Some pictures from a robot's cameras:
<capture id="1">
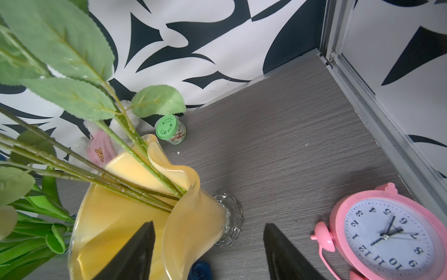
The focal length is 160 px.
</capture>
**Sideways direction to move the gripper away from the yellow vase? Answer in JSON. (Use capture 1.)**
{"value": "right"}

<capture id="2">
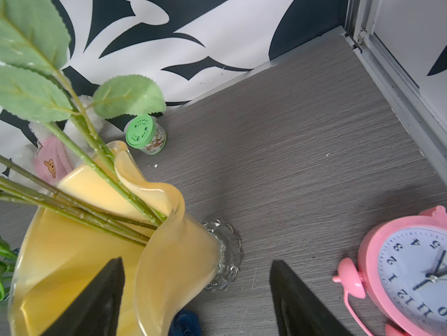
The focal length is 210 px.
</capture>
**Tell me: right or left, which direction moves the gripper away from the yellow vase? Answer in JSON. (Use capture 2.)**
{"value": "right"}

